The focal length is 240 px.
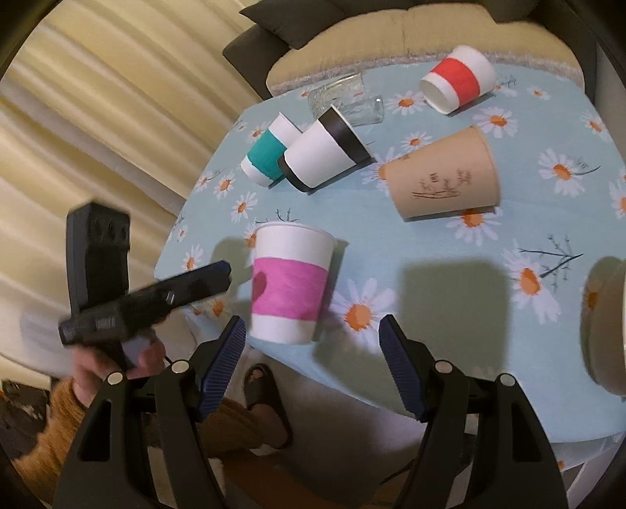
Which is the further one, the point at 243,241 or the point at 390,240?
the point at 243,241

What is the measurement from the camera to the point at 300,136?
0.244m

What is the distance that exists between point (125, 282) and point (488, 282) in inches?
12.16

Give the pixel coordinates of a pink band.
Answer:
(290,290)

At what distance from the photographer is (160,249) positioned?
822mm

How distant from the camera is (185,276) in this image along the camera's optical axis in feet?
0.437

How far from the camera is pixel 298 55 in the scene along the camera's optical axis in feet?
2.156

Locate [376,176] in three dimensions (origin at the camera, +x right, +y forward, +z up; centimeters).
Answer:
(7.2, 24.3, 9.1)

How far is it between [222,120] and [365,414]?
124.8 cm

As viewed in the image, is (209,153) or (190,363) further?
(209,153)

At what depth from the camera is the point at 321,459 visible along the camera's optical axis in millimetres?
505

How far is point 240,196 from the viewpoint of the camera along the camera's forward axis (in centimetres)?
36.7

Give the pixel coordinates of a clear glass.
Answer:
(346, 98)

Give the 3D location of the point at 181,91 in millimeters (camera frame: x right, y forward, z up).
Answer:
(-543, 723, 713)

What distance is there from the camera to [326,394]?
0.584m

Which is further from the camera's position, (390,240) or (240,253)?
(240,253)

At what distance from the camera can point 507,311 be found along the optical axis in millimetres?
131

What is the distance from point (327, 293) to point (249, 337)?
0.347ft

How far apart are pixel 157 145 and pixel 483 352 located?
1.080 metres
